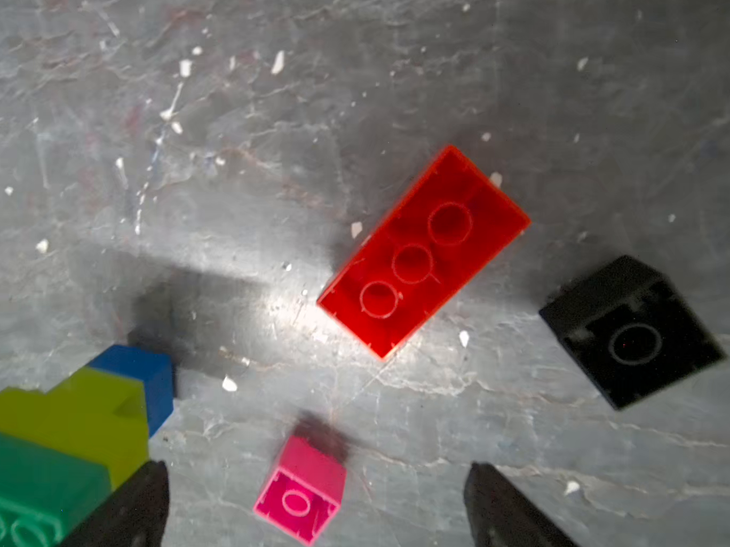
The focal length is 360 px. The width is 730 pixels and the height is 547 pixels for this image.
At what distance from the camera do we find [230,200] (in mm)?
142

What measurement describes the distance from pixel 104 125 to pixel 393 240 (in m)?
0.128

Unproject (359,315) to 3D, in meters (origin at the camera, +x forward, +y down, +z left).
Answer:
(0.129, 0.014, 0.003)

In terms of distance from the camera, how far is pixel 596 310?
0.390 ft

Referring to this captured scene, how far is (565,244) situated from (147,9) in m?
0.170

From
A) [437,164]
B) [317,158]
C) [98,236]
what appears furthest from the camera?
[98,236]

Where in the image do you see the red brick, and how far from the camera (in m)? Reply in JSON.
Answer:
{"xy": [423, 252], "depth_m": 0.120}

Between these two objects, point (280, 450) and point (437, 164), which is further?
point (280, 450)

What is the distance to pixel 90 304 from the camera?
6.56 inches

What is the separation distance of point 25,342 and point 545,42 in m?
0.272

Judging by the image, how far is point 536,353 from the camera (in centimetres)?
15.0

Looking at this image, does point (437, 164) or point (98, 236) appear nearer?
point (437, 164)

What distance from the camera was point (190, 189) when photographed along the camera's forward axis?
0.143m

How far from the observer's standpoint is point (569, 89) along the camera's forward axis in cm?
12.1

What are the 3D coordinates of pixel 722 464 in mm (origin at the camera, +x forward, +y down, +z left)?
(157, 69, -136)

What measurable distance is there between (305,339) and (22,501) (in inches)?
4.10

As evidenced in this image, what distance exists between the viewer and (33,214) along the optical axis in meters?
0.154

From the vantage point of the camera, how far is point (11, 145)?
0.144m
